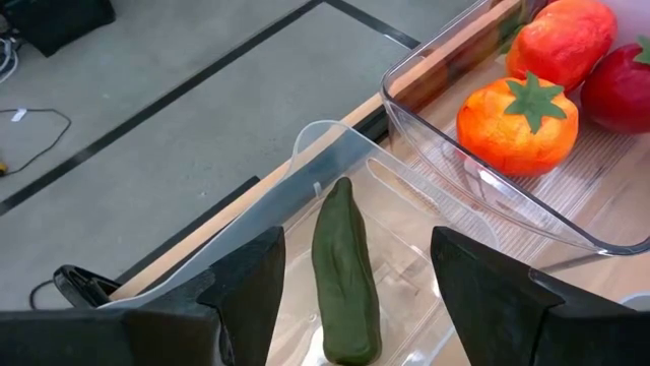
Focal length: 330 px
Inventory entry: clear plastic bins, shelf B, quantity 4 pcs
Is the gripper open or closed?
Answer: It's open
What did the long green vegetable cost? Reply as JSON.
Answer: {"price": null, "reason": "can't tell from the photo"}
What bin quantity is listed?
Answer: 4 pcs
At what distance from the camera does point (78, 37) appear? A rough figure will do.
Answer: Approx. 195 centimetres.
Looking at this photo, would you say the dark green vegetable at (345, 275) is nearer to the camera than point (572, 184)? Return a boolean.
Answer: True
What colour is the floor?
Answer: The floor is grey.
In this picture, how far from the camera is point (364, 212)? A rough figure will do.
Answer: Approx. 27 centimetres.
